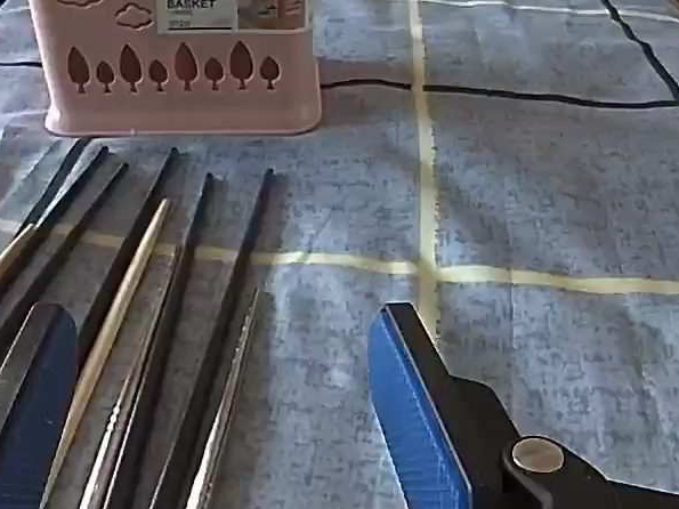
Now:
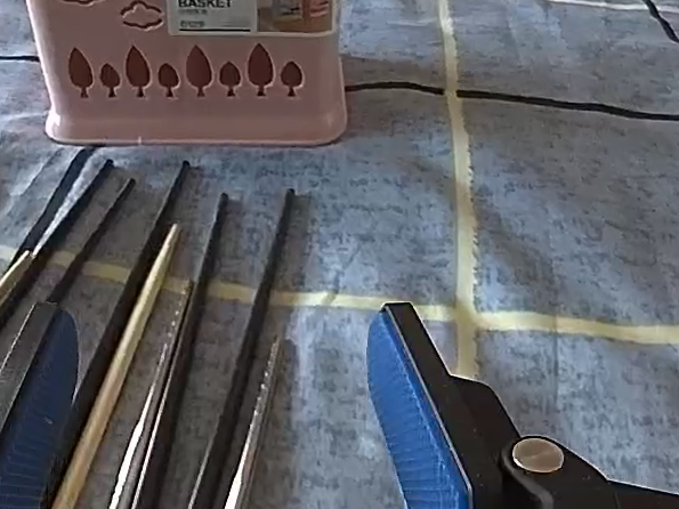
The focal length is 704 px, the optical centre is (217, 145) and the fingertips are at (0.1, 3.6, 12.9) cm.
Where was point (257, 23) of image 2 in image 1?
[237, 22]
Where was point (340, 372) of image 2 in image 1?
[314, 318]
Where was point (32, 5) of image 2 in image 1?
[35, 7]
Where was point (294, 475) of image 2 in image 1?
[272, 402]
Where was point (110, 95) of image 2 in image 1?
[105, 90]
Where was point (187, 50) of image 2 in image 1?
[175, 48]
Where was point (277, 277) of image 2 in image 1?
[256, 241]
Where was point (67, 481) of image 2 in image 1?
[67, 419]
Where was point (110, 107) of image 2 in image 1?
[105, 102]
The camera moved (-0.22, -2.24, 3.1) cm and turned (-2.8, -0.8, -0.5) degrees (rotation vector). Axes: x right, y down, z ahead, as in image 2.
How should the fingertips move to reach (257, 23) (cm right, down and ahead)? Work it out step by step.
Match in image 1: (237, 22)
Lens distortion: small
With the camera's turn undone = (237, 22) rotated by (2.8, 0.8, 0.5) degrees = (248, -14)
Shift in y = -14 − 23 = -37 px
Pixels from centre = -14 − 145 = -159 px
Depth = (focal length × move down − pixels from centre × move ahead) / shift = (704 × (-2.24) − (-159) × 3.1) / (-37) = (-1576.96 − (-492.9)) / (-37) = -1084.06 / (-37) = 29.3 cm
Right of the camera = (x − centre x) × depth / focal length = (257 − 217) × 29.3 / 704 = 1.7 cm
Down from the camera = (y − centre y) × depth / focal length = (23 − 145) × 29.3 / 704 = -5.1 cm
From the fingertips = (right, down, depth) − fingertips = (1.7, -5.1, 29.3) − (0.1, 3.6, 12.9) = (1.6, -8.7, 16.4) cm
Between the fingers? no
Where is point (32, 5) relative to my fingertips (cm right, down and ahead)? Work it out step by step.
Match in image 1: (35, 7)
Lens distortion: small
With the camera's turn undone = (35, 7) rotated by (2.8, 0.8, 0.5) degrees = (45, -30)
Shift in y = -30 − 5 = -35 px
Pixels from centre = -30 − 145 = -175 px
Depth = (focal length × move down − pixels from centre × move ahead) / shift = (704 × (-2.24) − (-175) × 3.1) / (-35) = (-1576.96 − (-542.5)) / (-35) = -1034.46 / (-35) = 29.6 cm
Right of the camera ≈ -8.1 cm
Down from the camera ≈ -6.1 cm
From the fingertips = (right, down, depth) − fingertips = (-8.1, -6.1, 29.6) − (0.1, 3.6, 12.9) = (-8.2, -9.7, 16.7) cm
Between the fingers? no
